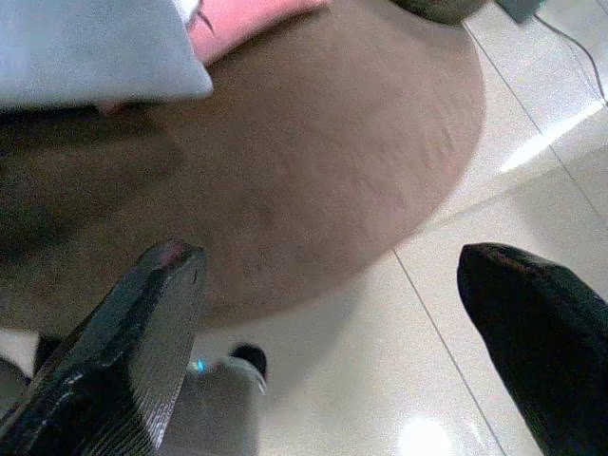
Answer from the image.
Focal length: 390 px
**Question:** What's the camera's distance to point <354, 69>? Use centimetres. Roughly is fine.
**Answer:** About 42 cm.

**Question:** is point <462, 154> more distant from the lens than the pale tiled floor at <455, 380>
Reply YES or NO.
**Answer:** NO.

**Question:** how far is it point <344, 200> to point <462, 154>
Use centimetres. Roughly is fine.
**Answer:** About 17 cm.

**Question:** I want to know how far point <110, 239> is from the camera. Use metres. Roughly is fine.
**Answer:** About 0.31 m.

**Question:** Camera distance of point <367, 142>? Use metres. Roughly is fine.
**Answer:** About 0.39 m.

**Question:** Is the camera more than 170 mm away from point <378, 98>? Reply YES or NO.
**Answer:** YES.

